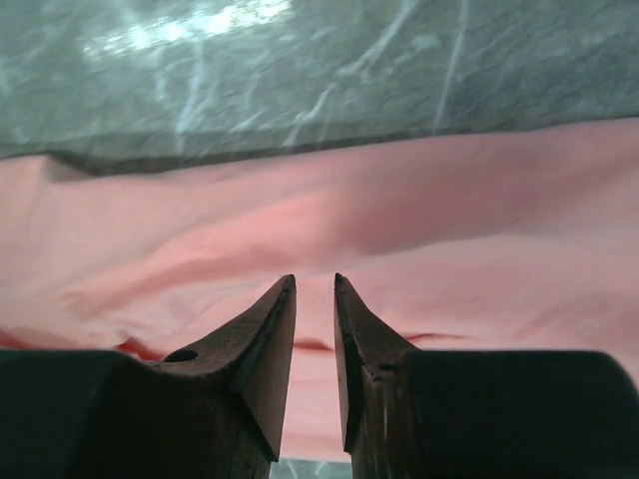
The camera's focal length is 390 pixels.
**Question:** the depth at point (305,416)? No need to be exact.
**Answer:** 10 in

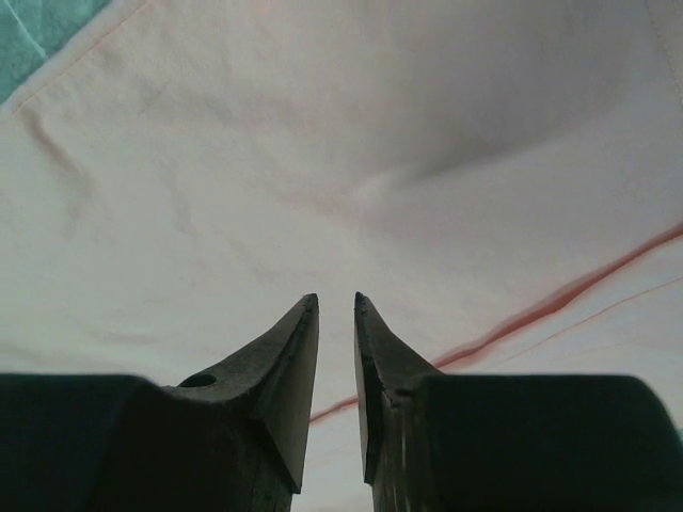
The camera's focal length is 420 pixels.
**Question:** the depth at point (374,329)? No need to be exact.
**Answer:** 4 in

